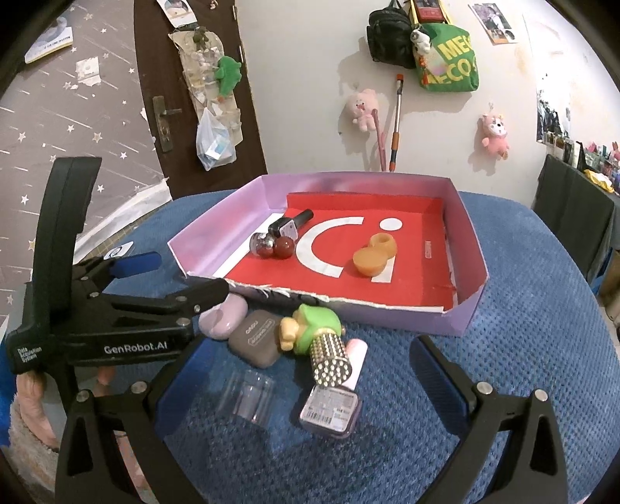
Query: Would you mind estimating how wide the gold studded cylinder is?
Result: 2.4 centimetres
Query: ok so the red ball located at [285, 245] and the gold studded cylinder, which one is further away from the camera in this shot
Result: the red ball
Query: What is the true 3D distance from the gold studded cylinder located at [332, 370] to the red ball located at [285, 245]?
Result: 18.2 centimetres
